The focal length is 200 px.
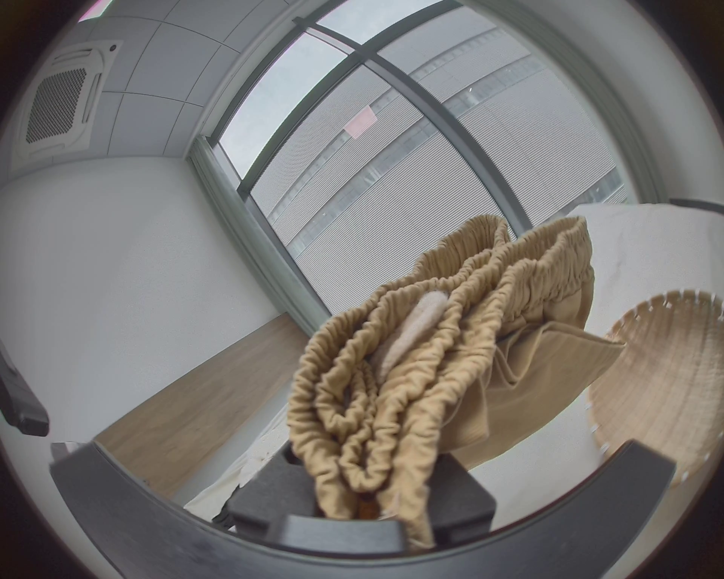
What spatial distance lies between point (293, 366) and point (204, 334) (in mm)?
600

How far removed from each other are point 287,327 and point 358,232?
0.852 meters

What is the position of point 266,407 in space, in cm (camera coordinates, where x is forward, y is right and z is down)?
(93.1, -53.4, 65.5)

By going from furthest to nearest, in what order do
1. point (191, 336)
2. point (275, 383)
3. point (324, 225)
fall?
point (324, 225) > point (275, 383) > point (191, 336)

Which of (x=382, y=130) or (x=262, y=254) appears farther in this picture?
(x=262, y=254)

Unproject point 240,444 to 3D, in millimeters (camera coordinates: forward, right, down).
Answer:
(699, -586, 752)

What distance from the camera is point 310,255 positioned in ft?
4.624

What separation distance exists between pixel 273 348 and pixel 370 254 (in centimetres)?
88.9

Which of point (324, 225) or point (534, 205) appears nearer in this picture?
point (534, 205)

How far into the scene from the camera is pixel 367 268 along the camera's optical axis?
1275 mm

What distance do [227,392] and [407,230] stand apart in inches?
53.06

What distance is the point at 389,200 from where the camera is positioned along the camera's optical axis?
3.525 ft

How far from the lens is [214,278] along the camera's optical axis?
1159mm

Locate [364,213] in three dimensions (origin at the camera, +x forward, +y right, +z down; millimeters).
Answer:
(1153, 23, -471)

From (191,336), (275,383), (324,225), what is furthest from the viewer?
(324,225)

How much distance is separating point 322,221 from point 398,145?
67.4 cm

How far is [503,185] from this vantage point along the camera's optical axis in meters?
0.769

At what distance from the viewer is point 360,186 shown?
1.073 metres

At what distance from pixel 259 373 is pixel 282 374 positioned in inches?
5.94

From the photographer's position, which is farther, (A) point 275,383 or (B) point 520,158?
(A) point 275,383

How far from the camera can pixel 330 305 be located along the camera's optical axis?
4.825ft

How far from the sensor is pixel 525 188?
0.728 m

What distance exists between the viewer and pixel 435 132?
82.6 centimetres
